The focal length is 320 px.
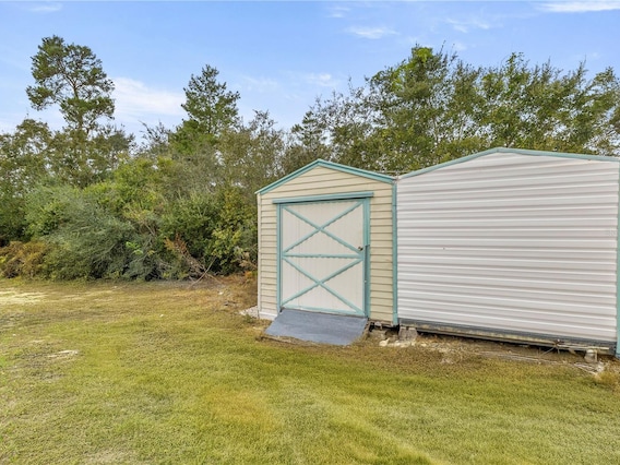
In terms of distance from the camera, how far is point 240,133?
10372 mm

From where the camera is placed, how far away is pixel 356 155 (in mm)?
10255

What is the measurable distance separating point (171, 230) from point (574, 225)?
8069mm

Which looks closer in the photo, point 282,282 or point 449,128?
point 282,282

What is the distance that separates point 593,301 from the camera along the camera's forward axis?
324 cm

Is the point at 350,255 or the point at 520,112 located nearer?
the point at 350,255

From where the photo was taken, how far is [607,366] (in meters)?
3.13

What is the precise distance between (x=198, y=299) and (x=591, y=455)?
5.91 metres

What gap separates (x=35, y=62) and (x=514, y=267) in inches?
757

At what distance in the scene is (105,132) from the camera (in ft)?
51.5

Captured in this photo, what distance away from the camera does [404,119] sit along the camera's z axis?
10082 mm

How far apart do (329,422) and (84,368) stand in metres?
2.54

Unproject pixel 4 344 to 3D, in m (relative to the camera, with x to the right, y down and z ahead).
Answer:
(-3.75, 1.38, 3.80)

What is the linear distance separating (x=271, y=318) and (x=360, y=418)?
2.85 meters

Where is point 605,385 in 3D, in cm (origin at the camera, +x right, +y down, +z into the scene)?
(244, 127, 280)

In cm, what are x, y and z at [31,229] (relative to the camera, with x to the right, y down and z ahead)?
(-866, -8, 961)

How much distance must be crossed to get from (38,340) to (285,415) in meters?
3.67

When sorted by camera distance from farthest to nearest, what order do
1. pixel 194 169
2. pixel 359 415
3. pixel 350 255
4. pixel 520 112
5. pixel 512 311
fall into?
1. pixel 194 169
2. pixel 520 112
3. pixel 350 255
4. pixel 512 311
5. pixel 359 415

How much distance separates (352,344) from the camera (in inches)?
151

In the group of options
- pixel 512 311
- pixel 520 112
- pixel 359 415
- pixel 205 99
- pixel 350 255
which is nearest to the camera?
pixel 359 415

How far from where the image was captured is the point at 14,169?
11824 mm

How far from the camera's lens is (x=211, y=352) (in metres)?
3.64

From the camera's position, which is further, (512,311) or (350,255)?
(350,255)
